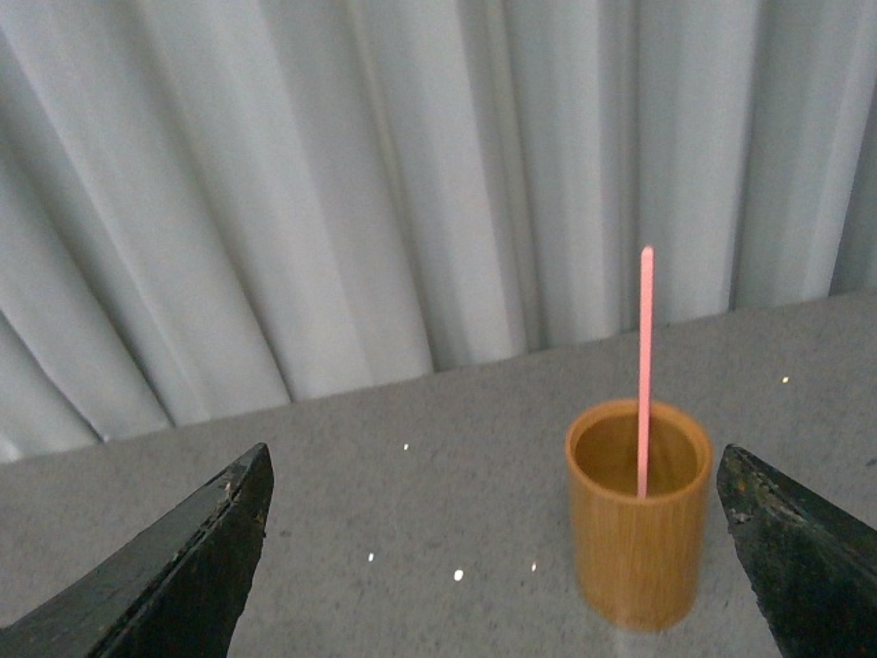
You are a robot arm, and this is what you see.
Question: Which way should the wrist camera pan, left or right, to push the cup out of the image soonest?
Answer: left

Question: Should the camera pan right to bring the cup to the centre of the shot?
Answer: yes

